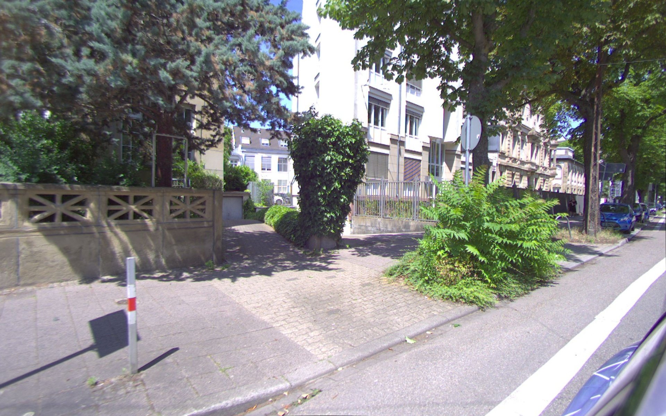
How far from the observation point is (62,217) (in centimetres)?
535

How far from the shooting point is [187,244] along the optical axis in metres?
6.26

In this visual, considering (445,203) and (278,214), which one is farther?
(278,214)

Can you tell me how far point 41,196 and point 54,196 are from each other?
58cm

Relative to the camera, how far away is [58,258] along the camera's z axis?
4.95 metres

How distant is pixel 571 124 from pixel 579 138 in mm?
4994

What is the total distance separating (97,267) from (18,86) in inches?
102

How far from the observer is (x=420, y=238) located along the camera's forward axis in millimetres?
6373

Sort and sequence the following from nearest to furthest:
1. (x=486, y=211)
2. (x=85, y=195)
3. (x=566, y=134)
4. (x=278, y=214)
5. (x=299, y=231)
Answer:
(x=85, y=195)
(x=486, y=211)
(x=299, y=231)
(x=278, y=214)
(x=566, y=134)

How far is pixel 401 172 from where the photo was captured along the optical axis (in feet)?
71.0

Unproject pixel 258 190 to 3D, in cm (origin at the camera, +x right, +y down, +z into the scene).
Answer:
(-636, -117, 3132)

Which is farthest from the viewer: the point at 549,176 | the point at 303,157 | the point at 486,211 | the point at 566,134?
the point at 549,176

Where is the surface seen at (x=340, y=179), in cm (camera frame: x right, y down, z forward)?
(28, -58, 828)

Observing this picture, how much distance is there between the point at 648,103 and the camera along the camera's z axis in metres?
18.8

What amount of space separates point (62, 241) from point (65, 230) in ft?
0.52

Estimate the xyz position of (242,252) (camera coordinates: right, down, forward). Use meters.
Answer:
(-1.96, 1.07, 7.87)

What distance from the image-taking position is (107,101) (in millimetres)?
5994

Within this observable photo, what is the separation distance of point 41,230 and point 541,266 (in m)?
8.48

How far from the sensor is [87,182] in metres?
5.48

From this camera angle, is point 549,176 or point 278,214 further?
point 549,176

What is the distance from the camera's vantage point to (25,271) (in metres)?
4.72

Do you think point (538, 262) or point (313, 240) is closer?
point (538, 262)

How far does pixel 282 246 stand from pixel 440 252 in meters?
4.36
